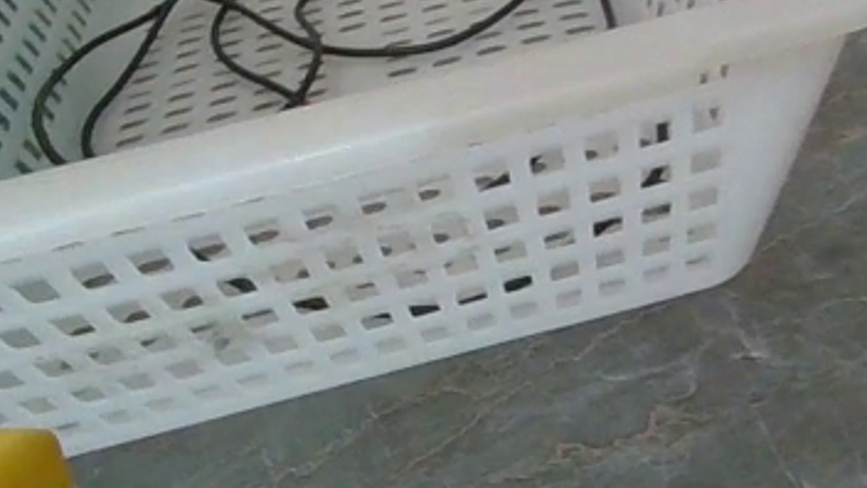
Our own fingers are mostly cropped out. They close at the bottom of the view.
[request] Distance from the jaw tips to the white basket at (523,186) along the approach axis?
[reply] about 8.3 cm
